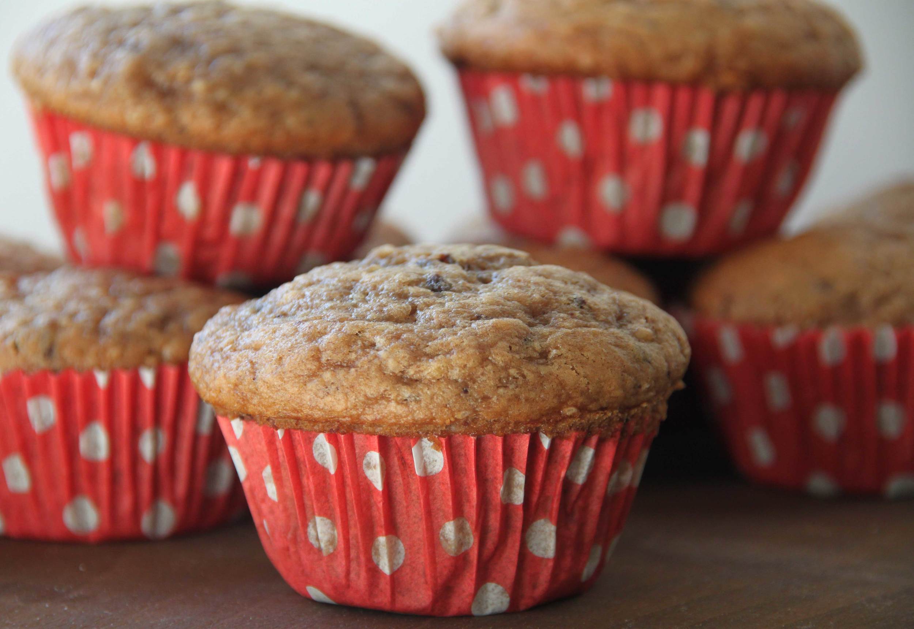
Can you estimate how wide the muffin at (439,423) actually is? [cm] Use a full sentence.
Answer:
The true width of the muffin at (439,423) is 7.0 centimeters.
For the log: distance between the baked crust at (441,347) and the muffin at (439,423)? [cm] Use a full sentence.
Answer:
The distance from the baked crust at (441,347) to the muffin at (439,423) is 1.2 centimeters.
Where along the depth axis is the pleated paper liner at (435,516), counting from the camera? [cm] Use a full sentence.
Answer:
The pleated paper liner at (435,516) appears at a camera distance of 22.8 centimeters.
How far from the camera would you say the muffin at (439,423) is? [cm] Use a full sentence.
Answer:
Relative to the camera, the muffin at (439,423) sits at a depth of 21.8 centimeters.
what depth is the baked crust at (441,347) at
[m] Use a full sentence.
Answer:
The baked crust at (441,347) is at a depth of 0.220 meters.
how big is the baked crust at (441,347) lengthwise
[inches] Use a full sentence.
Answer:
Measured end to end, the baked crust at (441,347) is approximately 3.0 inches.
